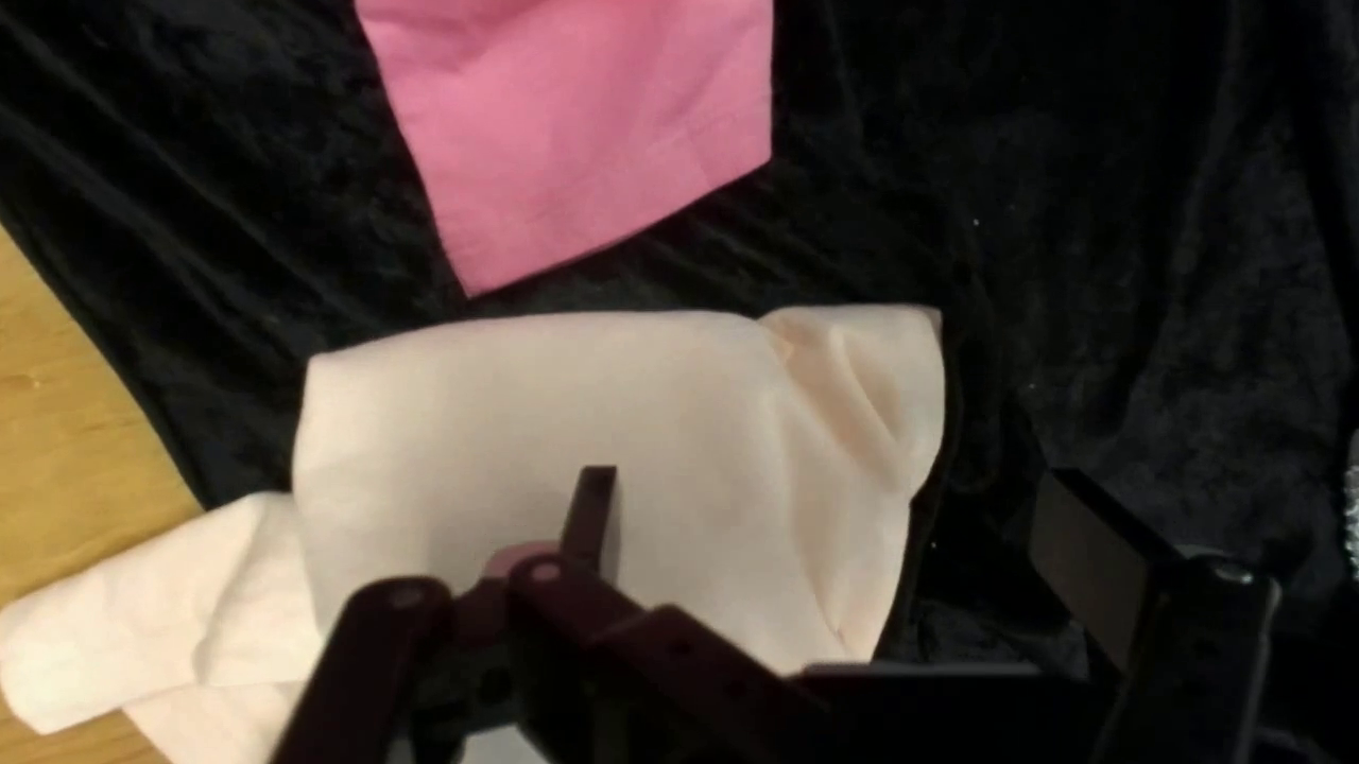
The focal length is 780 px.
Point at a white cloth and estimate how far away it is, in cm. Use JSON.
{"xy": [767, 422], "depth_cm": 18.1}
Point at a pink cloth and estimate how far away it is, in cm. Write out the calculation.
Location: (582, 104)
Endpoints: (409, 146), (769, 146)
Size in the image = 769 − 409 = 360 px
Actual size ≈ 9.0 cm
Distance from the camera = focal length × actual size ÷ size in the image = 780 × 9.0 ÷ 360 = 19.5 cm
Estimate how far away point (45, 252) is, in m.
0.193
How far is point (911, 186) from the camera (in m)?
0.206
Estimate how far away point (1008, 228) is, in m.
0.214
